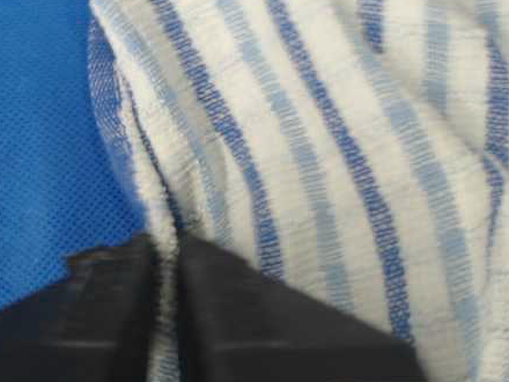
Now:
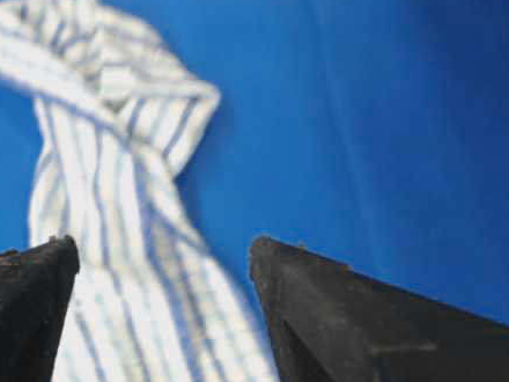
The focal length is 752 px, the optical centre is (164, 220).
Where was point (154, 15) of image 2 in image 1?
out of view
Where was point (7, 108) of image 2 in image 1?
out of view
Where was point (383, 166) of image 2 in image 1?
out of view
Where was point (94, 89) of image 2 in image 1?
out of view
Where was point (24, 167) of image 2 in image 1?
out of view
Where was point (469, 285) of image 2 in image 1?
out of view
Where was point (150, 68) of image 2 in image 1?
out of view
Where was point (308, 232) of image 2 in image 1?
out of view
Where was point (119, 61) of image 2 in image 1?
out of view
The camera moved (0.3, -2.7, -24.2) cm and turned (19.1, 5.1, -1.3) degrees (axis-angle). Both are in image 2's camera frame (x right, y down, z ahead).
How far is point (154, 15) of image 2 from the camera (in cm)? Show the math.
In image 1: out of view, so can't triangulate
Depth by eye: about 48.5 cm
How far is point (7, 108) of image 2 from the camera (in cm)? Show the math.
In image 1: out of view, so can't triangulate
Depth by eye: about 45.0 cm
